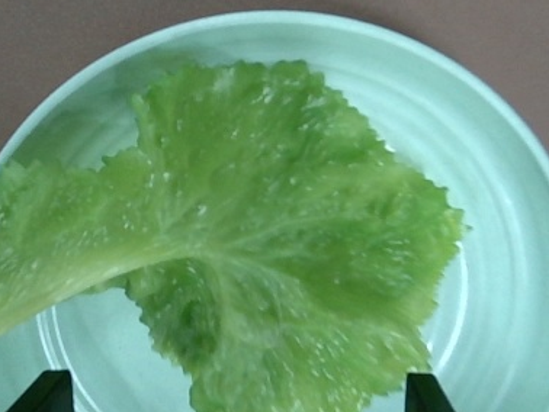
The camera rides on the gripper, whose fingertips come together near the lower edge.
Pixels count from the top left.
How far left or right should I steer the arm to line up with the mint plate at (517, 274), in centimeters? It comes to 9.2 cm right.
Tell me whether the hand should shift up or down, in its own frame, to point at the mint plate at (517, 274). Move up.
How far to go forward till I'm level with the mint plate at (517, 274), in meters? Approximately 0.027 m.
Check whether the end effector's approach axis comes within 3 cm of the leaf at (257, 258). No
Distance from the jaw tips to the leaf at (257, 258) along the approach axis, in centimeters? 1.2 cm in the pointing direction.
